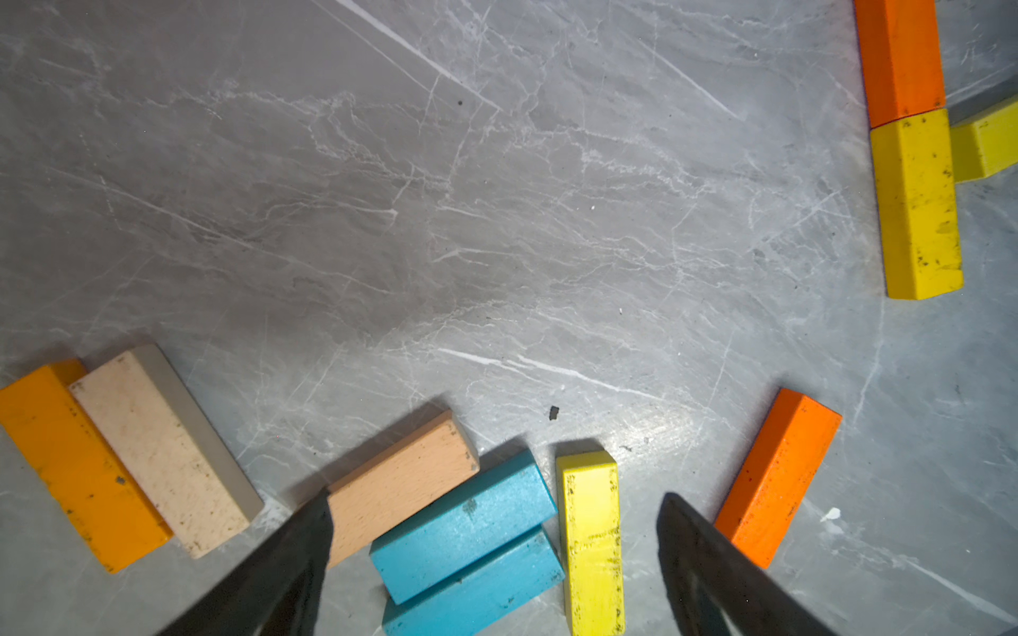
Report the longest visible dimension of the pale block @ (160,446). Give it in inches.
about 3.5 inches
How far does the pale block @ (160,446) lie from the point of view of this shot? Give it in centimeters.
about 15.5 centimeters
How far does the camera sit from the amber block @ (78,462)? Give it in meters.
about 0.152 meters
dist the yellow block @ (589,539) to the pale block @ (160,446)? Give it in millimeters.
about 203 millimeters
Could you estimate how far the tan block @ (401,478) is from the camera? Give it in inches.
about 6.6 inches
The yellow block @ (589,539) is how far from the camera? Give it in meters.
about 0.183 meters
